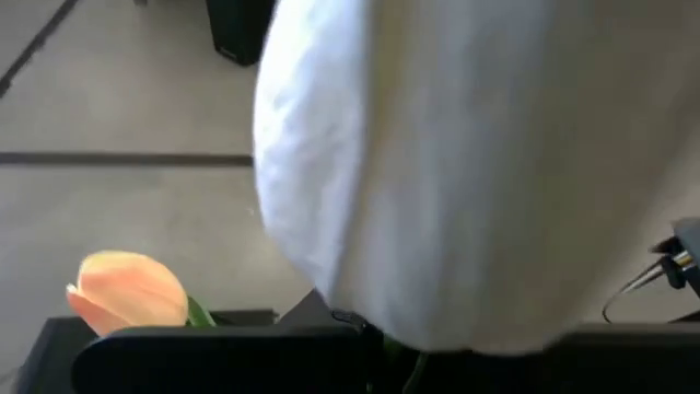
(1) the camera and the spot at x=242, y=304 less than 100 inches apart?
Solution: yes
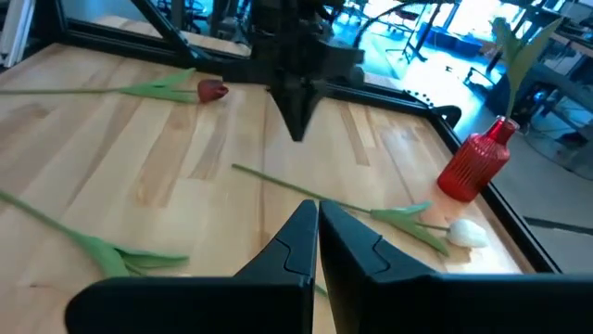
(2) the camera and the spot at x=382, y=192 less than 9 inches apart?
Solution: no
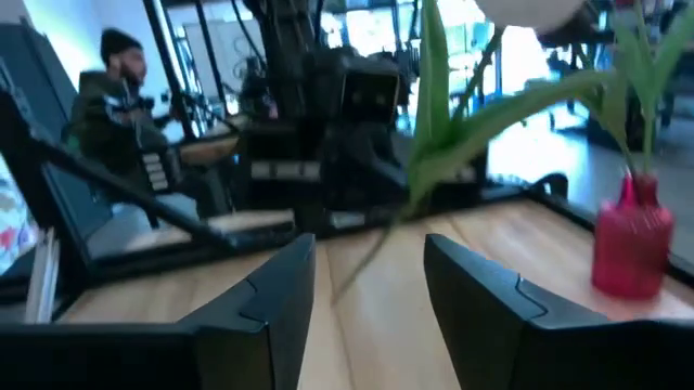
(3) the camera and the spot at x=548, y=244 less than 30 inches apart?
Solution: yes
